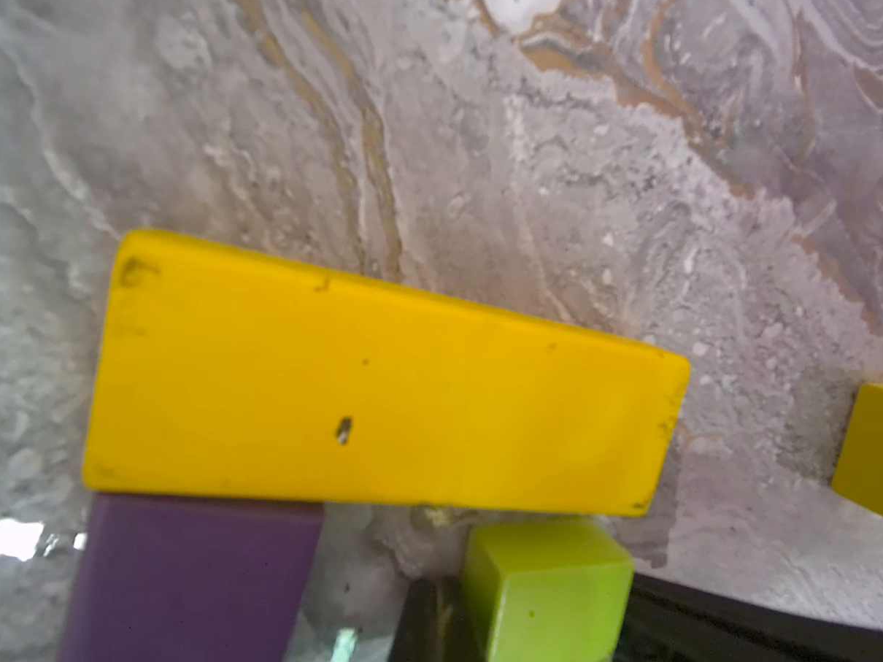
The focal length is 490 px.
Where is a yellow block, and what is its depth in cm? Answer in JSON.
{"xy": [384, 376], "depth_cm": 6.8}
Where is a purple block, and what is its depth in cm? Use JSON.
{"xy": [180, 619], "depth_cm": 6.5}
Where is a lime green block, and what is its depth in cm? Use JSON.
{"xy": [551, 619], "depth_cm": 8.9}
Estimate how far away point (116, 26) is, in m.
0.063
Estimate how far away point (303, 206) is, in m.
0.075
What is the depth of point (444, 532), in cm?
9.5
